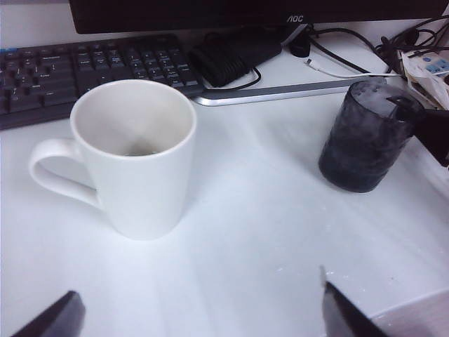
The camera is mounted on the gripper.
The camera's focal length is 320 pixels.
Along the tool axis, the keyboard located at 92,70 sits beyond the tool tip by 34 cm.
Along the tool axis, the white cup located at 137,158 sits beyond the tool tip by 11 cm.
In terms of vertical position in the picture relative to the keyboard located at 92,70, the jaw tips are further down.
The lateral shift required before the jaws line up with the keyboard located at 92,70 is 17 cm left.
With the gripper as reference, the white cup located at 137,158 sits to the left.
